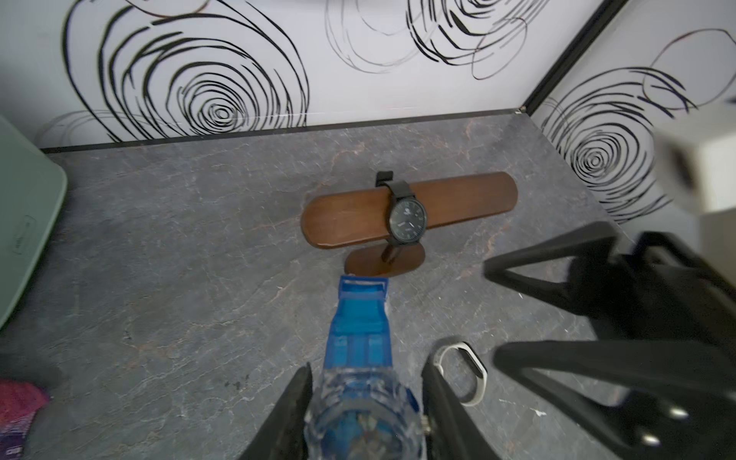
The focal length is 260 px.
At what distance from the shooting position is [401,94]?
544mm

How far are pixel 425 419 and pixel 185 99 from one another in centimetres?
50.6

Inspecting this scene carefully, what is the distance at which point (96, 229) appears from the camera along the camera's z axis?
1.064 feet

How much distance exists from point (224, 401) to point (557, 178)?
71.7 cm

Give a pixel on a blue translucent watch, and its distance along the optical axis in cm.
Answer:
(359,319), 9.7 cm

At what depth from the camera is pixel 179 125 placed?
1.402 feet

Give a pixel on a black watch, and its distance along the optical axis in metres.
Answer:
[407, 217], 0.241 metres

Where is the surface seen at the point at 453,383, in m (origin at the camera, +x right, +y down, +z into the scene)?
(0.113, 0.182, 0.332)

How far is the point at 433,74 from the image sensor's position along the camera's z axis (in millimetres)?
535

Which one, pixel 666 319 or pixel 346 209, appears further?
pixel 346 209

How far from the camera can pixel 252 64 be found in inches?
15.63

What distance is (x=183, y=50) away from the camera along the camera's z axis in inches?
13.77

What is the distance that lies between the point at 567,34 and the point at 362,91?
48.9cm

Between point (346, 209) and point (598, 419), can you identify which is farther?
point (346, 209)

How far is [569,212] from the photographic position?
537mm

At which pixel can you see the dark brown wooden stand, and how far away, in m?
(345, 217), 0.229 m

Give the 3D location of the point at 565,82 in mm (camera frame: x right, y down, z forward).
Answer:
(501, -351, 644)

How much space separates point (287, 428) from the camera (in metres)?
0.064

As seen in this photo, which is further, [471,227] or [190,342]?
[471,227]

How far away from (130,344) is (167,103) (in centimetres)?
32.5
